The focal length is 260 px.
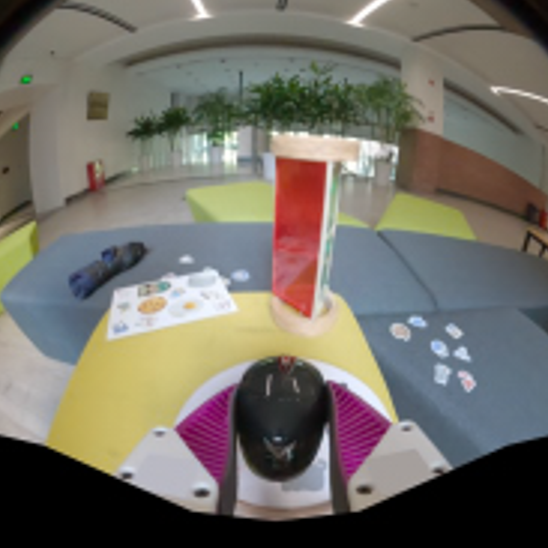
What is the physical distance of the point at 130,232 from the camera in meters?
0.822

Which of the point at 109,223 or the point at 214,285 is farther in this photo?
the point at 109,223

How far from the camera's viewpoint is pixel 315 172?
25.5 cm

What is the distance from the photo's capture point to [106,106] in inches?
148.18

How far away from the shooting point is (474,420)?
0.244 metres

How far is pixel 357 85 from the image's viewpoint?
317.8cm

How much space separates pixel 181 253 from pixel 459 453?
2.459ft

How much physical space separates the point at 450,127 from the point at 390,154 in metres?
2.405

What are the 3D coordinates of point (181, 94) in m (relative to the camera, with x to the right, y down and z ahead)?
(-2.420, -4.723, 5.304)

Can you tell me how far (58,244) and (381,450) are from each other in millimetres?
1166

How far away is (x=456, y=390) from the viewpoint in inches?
11.72

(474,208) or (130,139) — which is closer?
(474,208)

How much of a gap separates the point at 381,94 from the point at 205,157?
13.448ft

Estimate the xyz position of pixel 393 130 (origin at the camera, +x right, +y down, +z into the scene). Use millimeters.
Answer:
(2012, -2457, 3604)

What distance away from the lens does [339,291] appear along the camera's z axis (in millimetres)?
541

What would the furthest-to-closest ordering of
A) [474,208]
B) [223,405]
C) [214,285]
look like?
1. [474,208]
2. [214,285]
3. [223,405]

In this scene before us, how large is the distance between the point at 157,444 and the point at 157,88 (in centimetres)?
812.5

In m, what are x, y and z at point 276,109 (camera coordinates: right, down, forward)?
(0.038, -2.354, 3.205)

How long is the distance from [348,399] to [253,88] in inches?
164.24

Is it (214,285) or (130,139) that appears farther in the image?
(130,139)

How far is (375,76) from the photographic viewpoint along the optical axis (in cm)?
475.2

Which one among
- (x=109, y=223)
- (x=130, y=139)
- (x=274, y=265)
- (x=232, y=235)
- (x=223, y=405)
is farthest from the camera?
(x=130, y=139)

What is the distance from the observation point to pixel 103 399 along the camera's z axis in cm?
23.7
